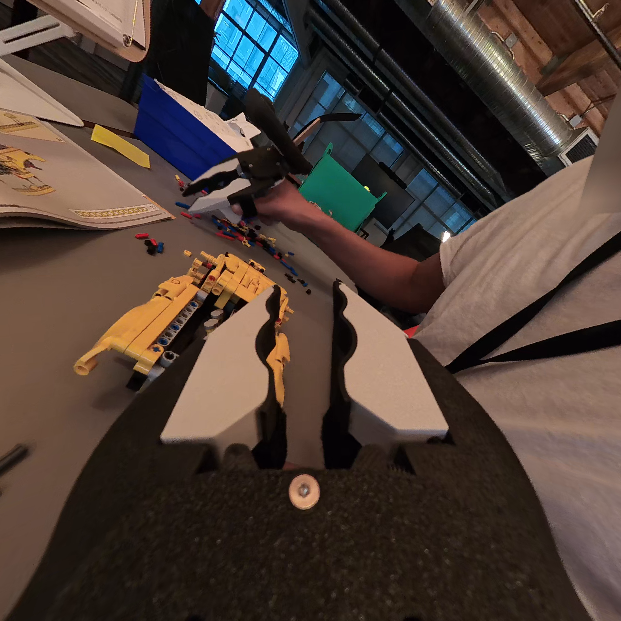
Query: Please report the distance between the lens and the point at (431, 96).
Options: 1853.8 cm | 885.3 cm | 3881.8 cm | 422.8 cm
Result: 422.8 cm
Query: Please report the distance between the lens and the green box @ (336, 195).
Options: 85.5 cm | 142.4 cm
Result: 142.4 cm
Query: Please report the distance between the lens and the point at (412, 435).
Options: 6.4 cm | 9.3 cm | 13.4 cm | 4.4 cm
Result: 6.4 cm
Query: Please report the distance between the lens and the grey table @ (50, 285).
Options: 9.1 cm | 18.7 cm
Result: 18.7 cm
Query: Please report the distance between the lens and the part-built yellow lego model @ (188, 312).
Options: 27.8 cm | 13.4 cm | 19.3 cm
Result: 19.3 cm
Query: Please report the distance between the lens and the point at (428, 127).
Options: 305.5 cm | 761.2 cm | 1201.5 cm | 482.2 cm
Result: 482.2 cm
